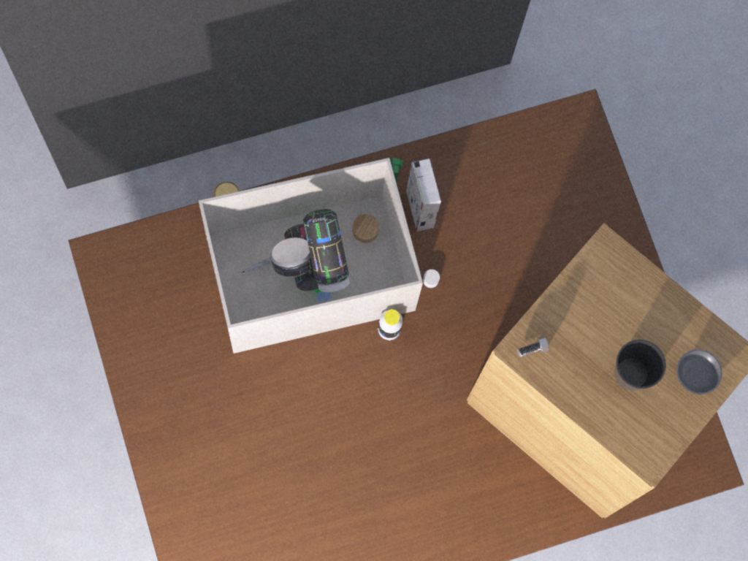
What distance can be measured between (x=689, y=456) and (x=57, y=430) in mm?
1528

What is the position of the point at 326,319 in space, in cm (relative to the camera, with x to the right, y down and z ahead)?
(-9.4, 7.7, 309.3)

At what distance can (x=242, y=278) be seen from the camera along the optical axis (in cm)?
321.3

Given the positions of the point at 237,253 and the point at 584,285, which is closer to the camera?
the point at 584,285

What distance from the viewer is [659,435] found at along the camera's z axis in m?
2.70

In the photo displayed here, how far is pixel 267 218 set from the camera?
10.571ft

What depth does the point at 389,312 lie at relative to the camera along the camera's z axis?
310.1 cm

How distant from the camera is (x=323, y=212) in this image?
301.1cm

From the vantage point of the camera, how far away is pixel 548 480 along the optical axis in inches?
123.39

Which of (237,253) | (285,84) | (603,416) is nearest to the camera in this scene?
(603,416)

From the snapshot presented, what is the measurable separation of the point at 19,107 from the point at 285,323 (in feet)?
4.28

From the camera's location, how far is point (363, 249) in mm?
3239

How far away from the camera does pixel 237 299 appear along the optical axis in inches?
126.01

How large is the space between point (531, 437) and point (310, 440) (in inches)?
17.67

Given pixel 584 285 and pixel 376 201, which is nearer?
pixel 584 285

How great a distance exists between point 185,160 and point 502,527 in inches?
54.23

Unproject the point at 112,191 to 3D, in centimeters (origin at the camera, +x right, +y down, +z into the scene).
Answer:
(-65.5, -22.5, 393.6)
